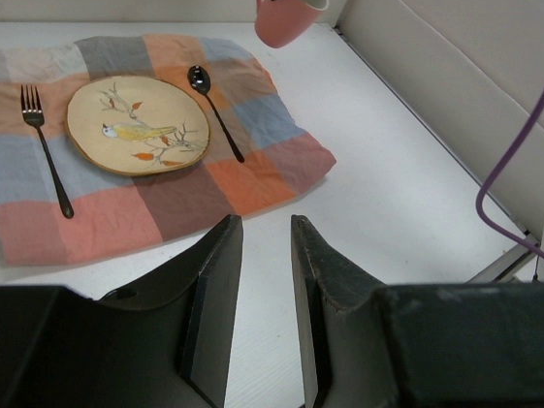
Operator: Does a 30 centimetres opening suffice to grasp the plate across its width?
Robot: yes
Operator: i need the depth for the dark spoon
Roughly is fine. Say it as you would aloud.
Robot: sixty-five centimetres
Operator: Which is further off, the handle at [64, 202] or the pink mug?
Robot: the pink mug
